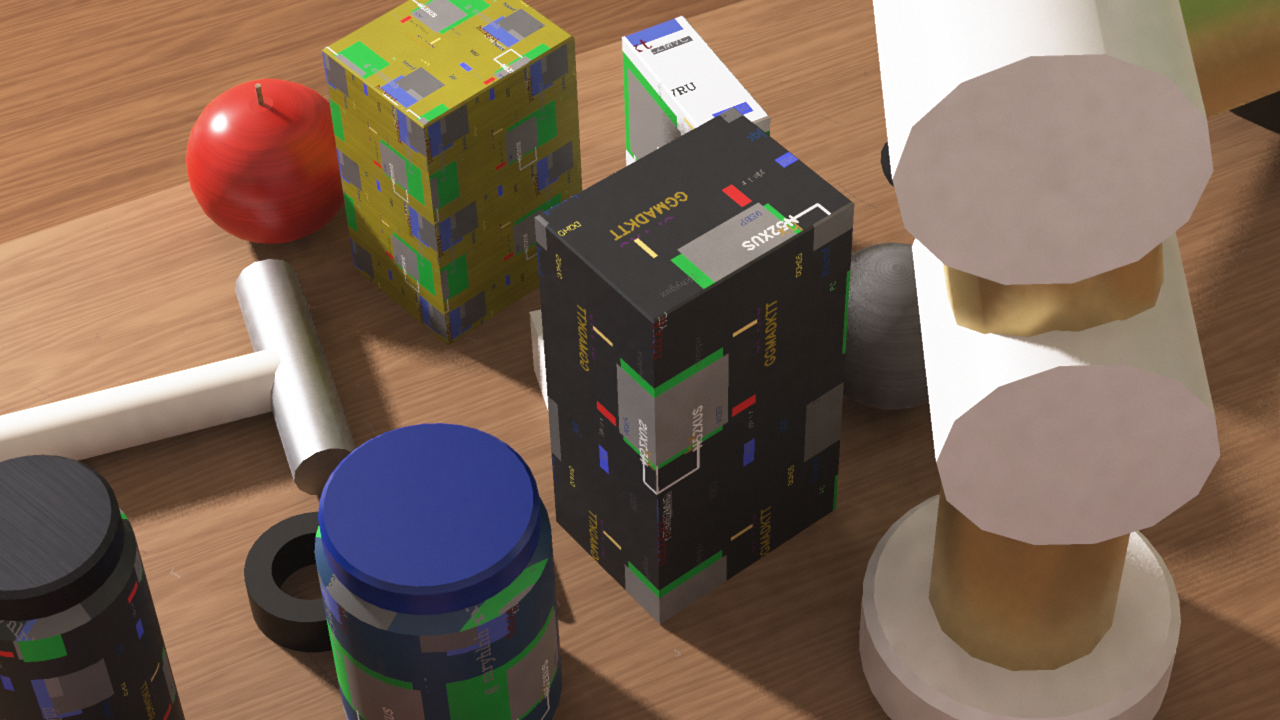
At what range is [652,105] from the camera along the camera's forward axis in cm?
102.0

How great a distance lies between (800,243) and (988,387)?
117 mm

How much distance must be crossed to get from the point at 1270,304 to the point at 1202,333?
3.5 cm

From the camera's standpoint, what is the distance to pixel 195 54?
2.350 m

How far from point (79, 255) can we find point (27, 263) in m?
0.022

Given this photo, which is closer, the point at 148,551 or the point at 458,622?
the point at 458,622

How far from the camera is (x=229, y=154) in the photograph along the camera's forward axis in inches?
40.61

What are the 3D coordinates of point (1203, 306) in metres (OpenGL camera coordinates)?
(0.237, 0.022, -1.041)

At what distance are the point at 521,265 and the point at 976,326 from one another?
0.317m

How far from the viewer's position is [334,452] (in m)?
0.965

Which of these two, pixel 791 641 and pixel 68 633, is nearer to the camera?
pixel 68 633

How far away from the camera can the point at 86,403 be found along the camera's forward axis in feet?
3.223

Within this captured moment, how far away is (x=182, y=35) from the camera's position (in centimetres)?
236.9

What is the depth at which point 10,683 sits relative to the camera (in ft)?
2.601

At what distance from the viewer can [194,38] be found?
2366mm

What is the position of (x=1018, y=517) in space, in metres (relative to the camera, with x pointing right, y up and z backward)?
(0.120, -0.050, -0.789)

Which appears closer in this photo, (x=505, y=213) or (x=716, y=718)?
(x=716, y=718)

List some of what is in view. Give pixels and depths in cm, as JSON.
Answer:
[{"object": "jar", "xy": [439, 579], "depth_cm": 81.2}, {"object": "hammer", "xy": [213, 393], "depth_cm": 98.8}]
